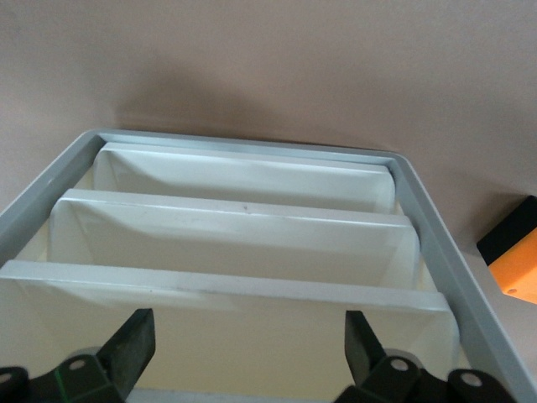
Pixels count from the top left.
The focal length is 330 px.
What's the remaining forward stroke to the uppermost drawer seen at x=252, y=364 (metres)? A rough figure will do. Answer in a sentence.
The gripper's remaining advance to be level with the uppermost drawer seen at x=252, y=364 is 0.05 m.

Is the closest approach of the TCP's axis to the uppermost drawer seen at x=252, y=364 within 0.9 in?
no

